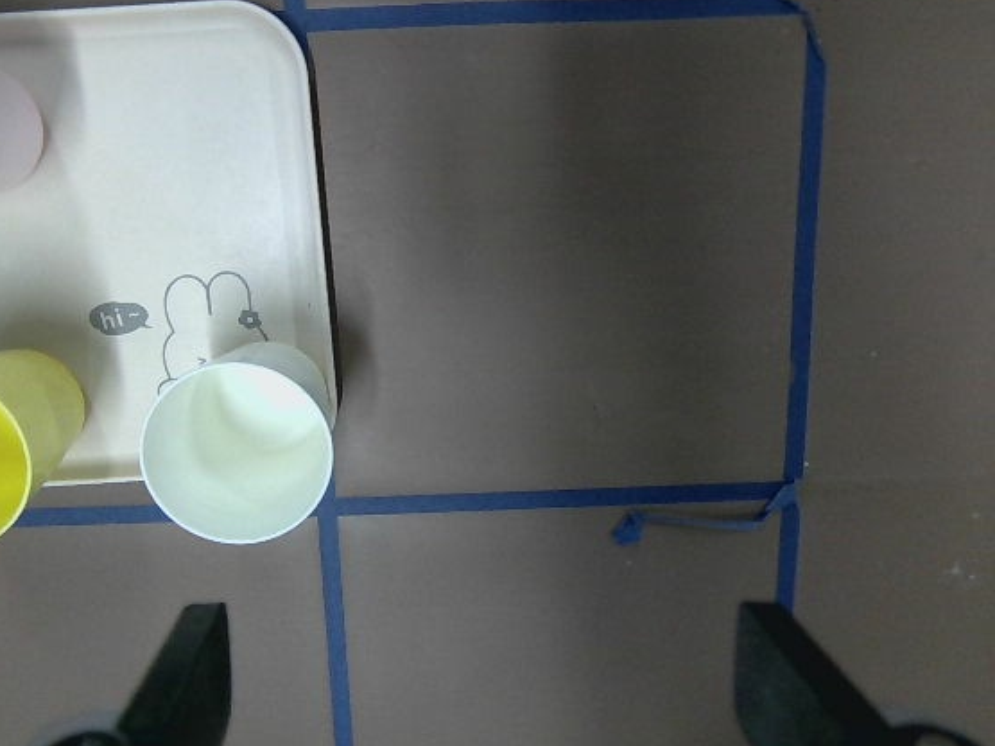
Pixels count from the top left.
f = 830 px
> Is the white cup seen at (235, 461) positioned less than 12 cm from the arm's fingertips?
no
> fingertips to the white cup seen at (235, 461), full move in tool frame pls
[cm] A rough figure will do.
left by 11, then down by 4, then forward by 23
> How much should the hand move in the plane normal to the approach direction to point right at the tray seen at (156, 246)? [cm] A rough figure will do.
left by 14, then up by 7
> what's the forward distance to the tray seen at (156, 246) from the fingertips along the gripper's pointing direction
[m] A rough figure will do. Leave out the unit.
0.25
